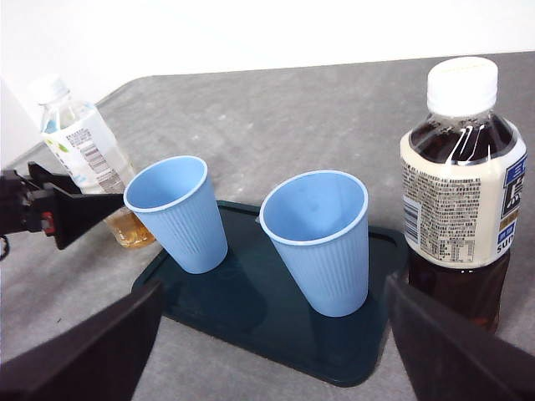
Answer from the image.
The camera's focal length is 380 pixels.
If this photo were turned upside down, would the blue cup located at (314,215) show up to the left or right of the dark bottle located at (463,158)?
right
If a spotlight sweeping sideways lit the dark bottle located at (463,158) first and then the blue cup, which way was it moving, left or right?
left
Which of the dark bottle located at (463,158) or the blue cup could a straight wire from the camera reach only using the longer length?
the blue cup
